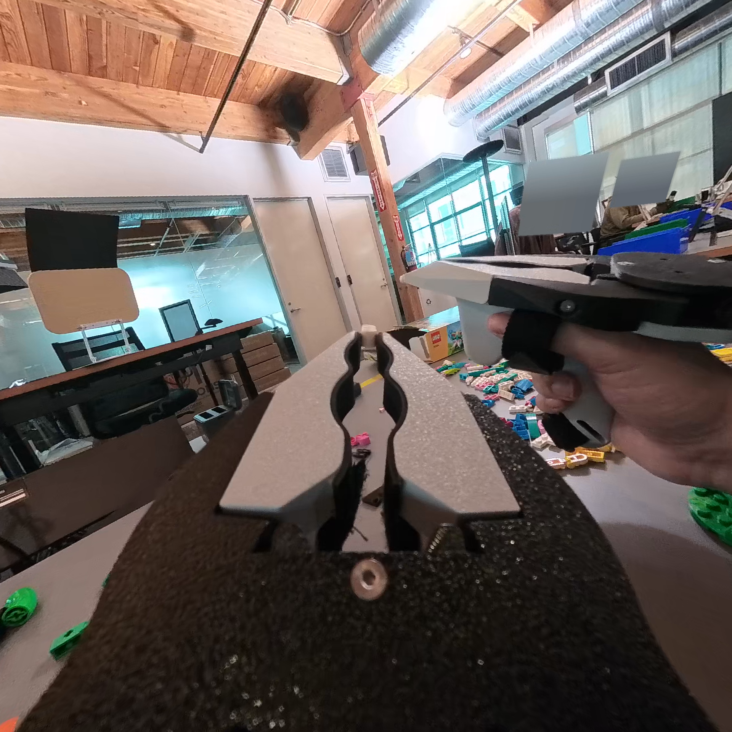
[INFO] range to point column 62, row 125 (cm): 280.4
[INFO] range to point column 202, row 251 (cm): 364.4
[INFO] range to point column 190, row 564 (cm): 5.5
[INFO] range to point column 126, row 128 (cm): 310.5
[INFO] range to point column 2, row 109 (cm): 252.2
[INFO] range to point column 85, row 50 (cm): 262.0
